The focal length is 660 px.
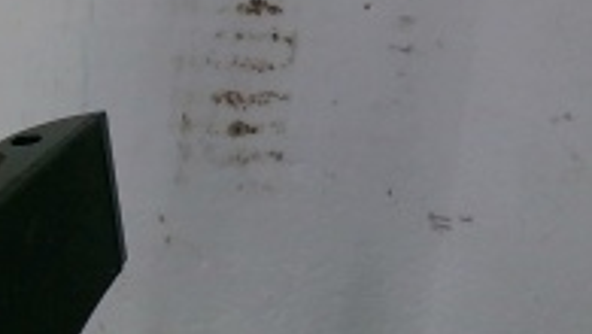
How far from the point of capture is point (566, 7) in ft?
0.744

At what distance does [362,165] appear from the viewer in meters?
0.240

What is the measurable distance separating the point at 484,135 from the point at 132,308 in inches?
5.65

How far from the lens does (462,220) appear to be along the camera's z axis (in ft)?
0.775

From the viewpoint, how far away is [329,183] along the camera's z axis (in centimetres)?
24.1

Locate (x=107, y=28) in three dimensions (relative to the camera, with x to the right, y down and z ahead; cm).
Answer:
(-6.9, -5.1, 24.9)

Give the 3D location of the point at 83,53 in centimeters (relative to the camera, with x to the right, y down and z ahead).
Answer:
(-7.8, -4.3, 25.1)

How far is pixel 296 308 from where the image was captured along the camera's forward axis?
9.67 inches

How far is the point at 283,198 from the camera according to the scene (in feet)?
0.800

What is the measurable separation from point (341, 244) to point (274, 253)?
0.025 metres

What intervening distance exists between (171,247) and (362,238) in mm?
70

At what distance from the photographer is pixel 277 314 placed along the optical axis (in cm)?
24.7

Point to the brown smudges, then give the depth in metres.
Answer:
(244,129), 0.244 metres

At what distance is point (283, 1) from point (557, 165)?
11.6 centimetres

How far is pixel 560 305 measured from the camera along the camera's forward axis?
0.766 ft

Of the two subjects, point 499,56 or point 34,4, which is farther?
point 34,4

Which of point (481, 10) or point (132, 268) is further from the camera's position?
point (132, 268)
